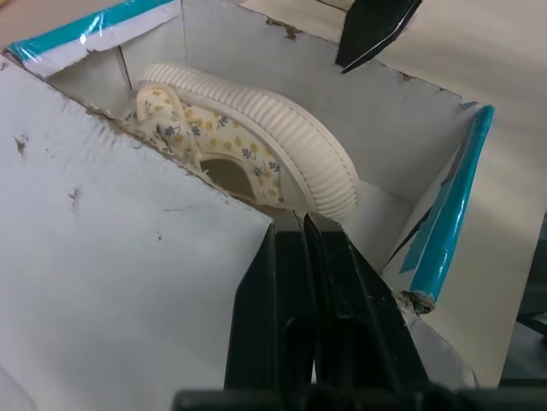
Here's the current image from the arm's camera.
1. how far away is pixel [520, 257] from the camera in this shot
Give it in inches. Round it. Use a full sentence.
Relative to the camera, pixel [520, 257] sits at a depth of 9 in.
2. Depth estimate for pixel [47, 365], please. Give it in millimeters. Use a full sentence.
The z-distance from the camera to pixel [47, 365] is 127 mm.
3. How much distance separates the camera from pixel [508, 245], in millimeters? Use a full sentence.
Pixel [508, 245] sits 226 mm from the camera.
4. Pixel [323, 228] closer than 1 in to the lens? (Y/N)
N
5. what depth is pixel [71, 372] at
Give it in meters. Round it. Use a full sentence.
Relative to the camera, pixel [71, 372] sits at a depth of 0.12 m.
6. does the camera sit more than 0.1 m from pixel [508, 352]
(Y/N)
Y
